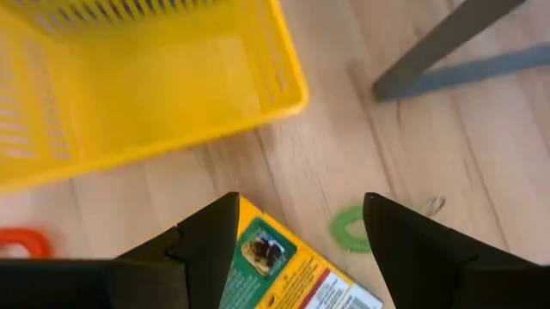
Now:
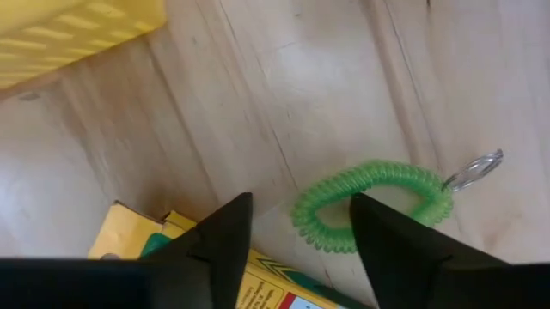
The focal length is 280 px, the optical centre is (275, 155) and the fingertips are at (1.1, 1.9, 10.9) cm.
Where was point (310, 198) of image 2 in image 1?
[338, 218]
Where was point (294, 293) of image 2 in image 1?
[330, 268]
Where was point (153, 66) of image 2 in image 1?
[257, 141]
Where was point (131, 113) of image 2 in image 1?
[241, 163]
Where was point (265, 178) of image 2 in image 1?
[313, 207]
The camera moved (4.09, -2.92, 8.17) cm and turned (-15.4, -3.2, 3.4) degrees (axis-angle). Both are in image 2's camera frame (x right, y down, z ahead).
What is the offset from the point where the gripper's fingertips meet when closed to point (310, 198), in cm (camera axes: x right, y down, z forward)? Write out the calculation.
In image 1: (338, 218)
Lens distortion: small
With the camera's turn undone = (338, 218) rotated by (15.4, 3.2, -3.4) degrees = (355, 138)
Shift in y = 138 − 198 = -60 px
Pixels from centre = 138 − 155 = -17 px
Depth = (focal length × move down − pixels from centre × move ahead) ÷ shift = (280 × (-2.92) − (-17) × 8.17) ÷ (-60) = (-817.6 − (-138.89)) ÷ (-60) = -678.71 ÷ (-60) = 11.3 cm
Right of the camera = (x − centre x) × depth ÷ focal length = (310 − 275) × 11.3 ÷ 280 = 1.4 cm
Down from the camera = (y − centre y) × depth ÷ focal length = (198 − 155) × 11.3 ÷ 280 = 1.7 cm
From the fingertips = (right, down, depth) − fingertips = (1.4, 1.7, 11.3) − (1.1, 1.9, 10.9) = (0.3, -0.2, 0.4) cm
Between the fingers? yes
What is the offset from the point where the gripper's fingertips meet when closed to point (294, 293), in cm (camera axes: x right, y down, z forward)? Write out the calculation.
In image 1: (330, 268)
Lens distortion: small
With the camera's turn undone = (330, 268) rotated by (15.4, 3.2, -3.4) degrees = (346, 185)
Shift in y = 185 − 293 = -108 px
Pixels from centre = 185 − 155 = 30 px
Depth = (focal length × move down − pixels from centre × move ahead) ÷ shift = (280 × (-2.92) − 30 × 8.17) ÷ (-108) = (-817.6 − 245.1) ÷ (-108) = -1062.7 ÷ (-108) = 9.8 cm
Right of the camera = (x − centre x) × depth ÷ focal length = (294 − 275) × 9.8 ÷ 280 = 0.7 cm
Down from the camera = (y − centre y) × depth ÷ focal length = (293 − 155) × 9.8 ÷ 280 = 4.8 cm
From the fingertips = (right, down, depth) − fingertips = (0.7, 4.8, 9.8) − (1.1, 1.9, 10.9) = (-0.4, 2.9, -1.1) cm
Between the fingers? no
